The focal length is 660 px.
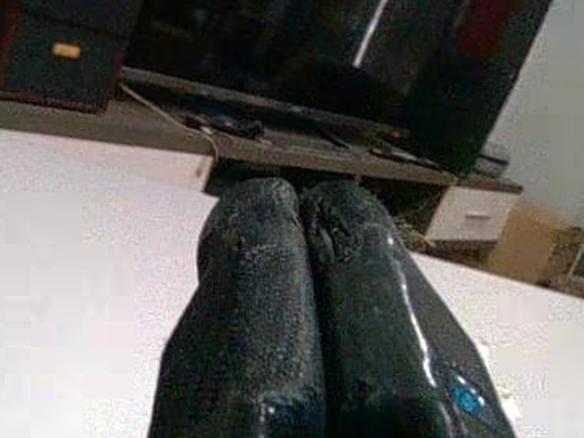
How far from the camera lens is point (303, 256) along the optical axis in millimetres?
74

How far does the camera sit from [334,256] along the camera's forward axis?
76 mm

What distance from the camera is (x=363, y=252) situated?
0.249 ft

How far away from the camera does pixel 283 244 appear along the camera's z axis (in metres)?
0.073

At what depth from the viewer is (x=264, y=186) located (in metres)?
0.091

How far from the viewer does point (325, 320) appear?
69 mm

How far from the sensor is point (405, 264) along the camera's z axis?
0.077m
